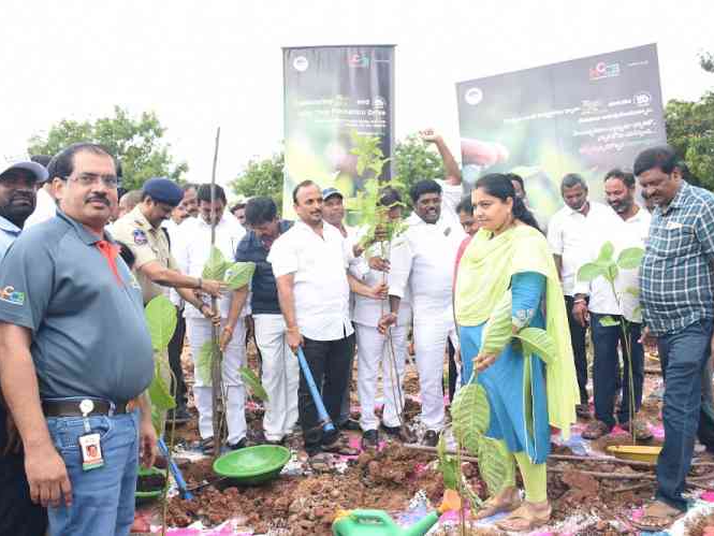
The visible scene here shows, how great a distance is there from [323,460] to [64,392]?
2520 millimetres

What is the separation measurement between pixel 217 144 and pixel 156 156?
19794 mm

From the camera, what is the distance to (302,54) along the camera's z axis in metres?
6.76

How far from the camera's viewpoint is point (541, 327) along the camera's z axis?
3.01 m

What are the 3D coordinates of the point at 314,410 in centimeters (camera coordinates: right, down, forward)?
(-31, 102, 423)

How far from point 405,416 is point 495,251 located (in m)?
2.47

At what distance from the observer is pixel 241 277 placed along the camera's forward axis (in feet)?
12.8

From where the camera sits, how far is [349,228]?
16.7 feet

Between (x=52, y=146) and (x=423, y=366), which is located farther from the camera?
(x=52, y=146)

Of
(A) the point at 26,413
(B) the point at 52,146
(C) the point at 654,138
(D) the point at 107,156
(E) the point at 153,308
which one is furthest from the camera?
(B) the point at 52,146

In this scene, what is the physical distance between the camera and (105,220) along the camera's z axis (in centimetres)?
202

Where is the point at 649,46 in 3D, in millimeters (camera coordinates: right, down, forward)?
(3453, -2615, 6969)

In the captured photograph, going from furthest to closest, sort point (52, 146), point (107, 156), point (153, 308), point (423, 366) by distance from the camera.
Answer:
point (52, 146), point (423, 366), point (153, 308), point (107, 156)

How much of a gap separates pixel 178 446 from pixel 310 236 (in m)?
1.89

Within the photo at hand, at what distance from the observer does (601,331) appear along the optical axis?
431 cm

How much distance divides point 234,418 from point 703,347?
309cm

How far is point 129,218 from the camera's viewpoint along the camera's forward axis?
12.6 feet

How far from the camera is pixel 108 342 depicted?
6.12 feet

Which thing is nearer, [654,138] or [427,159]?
[654,138]

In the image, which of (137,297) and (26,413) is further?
(137,297)

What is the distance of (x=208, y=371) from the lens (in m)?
4.07

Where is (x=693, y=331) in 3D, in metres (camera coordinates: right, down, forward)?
(1.72, 0.32, 3.01)

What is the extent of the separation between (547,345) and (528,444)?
554 millimetres
